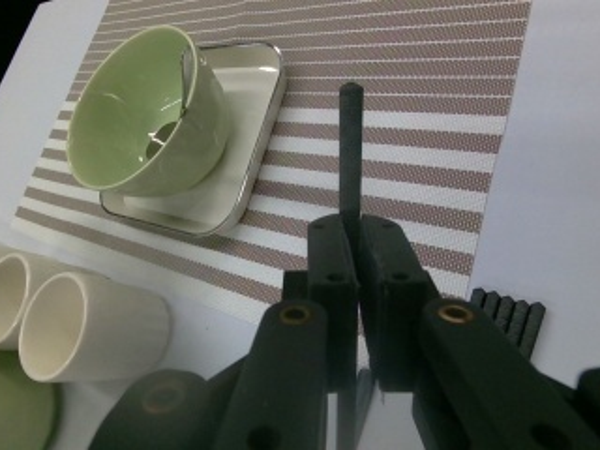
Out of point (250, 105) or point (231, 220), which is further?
point (250, 105)

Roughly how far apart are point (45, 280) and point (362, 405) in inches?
8.53

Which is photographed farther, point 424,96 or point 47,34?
point 47,34

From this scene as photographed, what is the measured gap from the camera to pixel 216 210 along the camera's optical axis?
294 millimetres

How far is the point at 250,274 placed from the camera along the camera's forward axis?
26.8 centimetres

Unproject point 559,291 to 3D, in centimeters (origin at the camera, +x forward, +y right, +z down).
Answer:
(18.2, 11.9, 3.1)

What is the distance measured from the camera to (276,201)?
27.5 centimetres

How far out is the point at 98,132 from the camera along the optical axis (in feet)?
1.014

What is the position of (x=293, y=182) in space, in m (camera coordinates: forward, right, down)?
(0.273, -0.004, -0.028)

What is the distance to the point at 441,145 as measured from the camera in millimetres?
231

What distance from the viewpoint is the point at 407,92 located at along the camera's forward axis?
25.1 cm

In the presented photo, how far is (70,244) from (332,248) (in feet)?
1.151

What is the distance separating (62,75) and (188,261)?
1.076 feet

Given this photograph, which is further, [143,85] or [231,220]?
[143,85]

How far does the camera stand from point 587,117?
0.198 m

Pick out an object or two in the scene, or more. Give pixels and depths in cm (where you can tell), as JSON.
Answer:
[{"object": "single black chopstick", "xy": [349, 141]}, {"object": "striped placemat", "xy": [441, 85], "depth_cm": 24.2}]

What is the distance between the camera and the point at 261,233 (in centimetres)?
27.3

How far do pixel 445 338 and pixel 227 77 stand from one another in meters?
0.311
